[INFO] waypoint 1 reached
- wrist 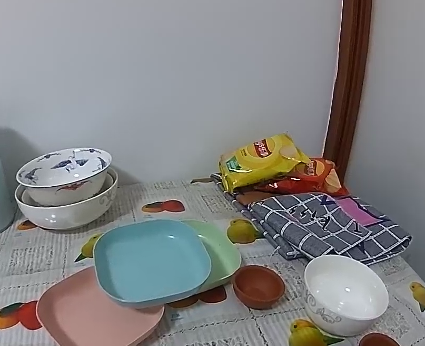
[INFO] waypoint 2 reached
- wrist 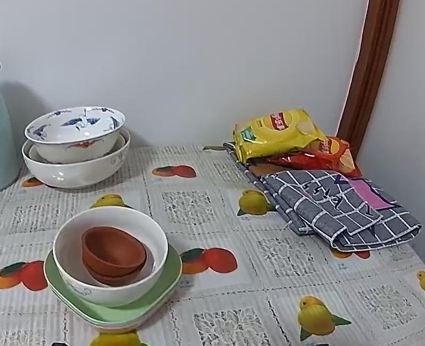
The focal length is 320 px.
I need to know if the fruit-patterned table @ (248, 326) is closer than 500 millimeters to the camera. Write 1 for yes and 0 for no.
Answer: 1
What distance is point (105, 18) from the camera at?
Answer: 569 millimeters
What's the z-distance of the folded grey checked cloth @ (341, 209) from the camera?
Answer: 549 millimeters
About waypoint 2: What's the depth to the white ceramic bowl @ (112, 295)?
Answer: 282 millimeters
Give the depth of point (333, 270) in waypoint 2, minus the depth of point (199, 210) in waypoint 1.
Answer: -182 millimeters
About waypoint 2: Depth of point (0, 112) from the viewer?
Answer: 477 millimeters
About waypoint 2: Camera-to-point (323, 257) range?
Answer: 466 millimeters
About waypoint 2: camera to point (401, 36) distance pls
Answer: 671 millimeters
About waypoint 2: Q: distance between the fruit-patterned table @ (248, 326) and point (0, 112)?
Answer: 526 millimeters
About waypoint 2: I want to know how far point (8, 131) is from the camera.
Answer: 508 millimeters
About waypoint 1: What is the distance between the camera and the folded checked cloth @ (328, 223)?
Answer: 569 millimeters
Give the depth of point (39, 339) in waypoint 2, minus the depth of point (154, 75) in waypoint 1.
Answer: -392 millimeters
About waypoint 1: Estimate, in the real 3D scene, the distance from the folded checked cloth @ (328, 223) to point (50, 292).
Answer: 478 millimeters
